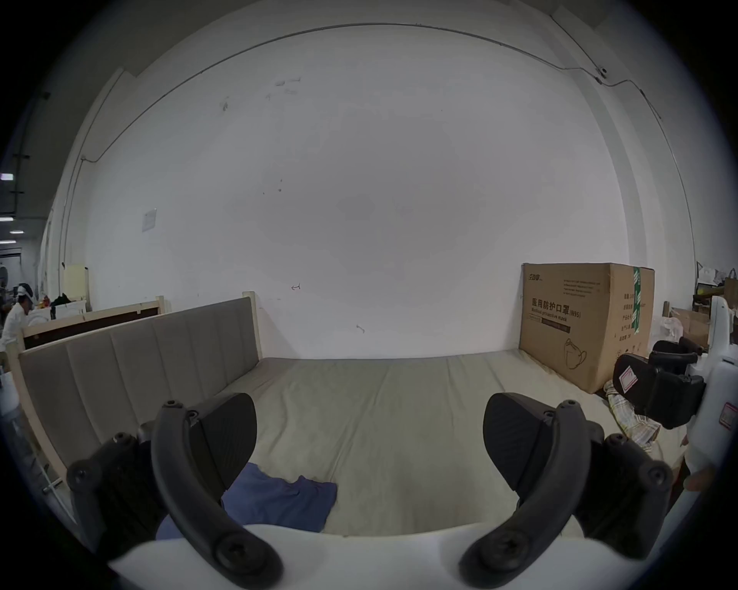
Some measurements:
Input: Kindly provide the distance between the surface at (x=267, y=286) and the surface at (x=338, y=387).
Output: roughly 66.0 centimetres
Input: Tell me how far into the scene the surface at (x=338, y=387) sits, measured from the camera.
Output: I'd say 81.4 centimetres.
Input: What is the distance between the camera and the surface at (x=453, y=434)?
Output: Looks like 49.6 centimetres.
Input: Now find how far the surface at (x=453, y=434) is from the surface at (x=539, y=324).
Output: Close to 79.0 centimetres.
